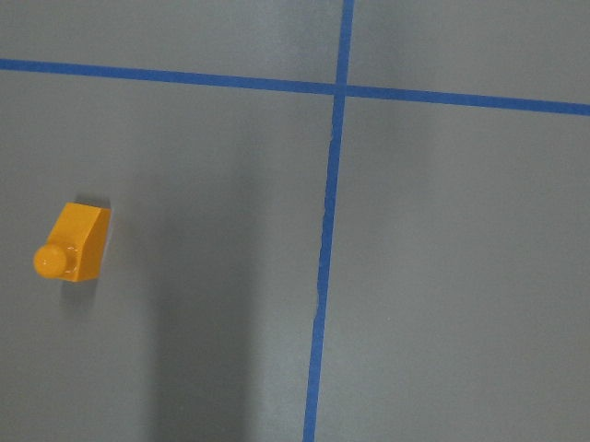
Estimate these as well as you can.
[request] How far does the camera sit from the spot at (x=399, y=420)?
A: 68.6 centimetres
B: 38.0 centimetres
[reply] B
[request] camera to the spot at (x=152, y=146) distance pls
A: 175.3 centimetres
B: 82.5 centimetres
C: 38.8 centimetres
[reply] C
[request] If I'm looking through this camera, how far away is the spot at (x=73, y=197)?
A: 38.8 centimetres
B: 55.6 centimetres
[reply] A
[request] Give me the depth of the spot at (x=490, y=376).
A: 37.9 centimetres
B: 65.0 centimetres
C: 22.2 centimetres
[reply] A
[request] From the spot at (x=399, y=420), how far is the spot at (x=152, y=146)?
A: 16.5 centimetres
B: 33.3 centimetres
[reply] B
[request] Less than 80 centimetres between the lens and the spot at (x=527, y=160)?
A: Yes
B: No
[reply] A
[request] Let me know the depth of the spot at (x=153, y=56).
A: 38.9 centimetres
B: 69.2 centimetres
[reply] A
